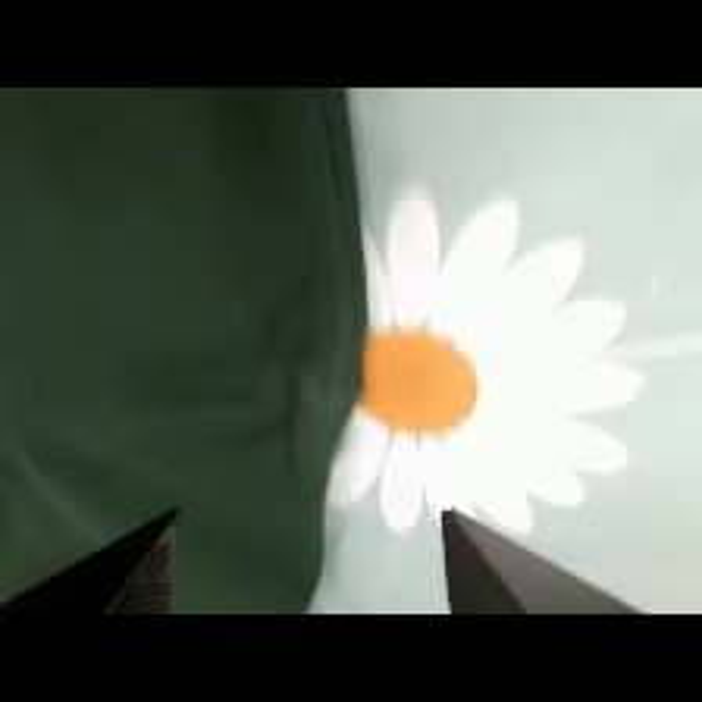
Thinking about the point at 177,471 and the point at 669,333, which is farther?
the point at 177,471

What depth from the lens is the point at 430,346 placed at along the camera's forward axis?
219mm

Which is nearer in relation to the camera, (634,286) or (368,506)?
(634,286)

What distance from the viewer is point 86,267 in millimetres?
243

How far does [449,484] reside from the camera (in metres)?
0.250

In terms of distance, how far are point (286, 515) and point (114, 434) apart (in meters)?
0.076

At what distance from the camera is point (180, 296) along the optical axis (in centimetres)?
23.7

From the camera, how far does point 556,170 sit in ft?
0.588

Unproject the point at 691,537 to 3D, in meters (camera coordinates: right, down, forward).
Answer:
(0.124, 0.047, 0.231)

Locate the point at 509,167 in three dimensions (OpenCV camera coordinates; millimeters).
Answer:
(52, -56, 182)

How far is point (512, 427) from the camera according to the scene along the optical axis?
0.745 feet

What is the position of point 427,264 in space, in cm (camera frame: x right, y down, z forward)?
(3.5, -3.6, 20.4)

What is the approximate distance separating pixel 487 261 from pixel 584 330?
0.034 m

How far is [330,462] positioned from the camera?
26.1 cm

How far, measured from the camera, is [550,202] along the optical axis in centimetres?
18.4

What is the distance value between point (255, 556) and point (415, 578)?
6.8 cm

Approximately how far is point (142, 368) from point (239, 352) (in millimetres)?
42

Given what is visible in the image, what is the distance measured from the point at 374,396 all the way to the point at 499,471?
4.9cm

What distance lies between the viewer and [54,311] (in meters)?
0.259

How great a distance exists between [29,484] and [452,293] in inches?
8.54

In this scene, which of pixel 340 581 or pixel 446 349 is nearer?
pixel 446 349
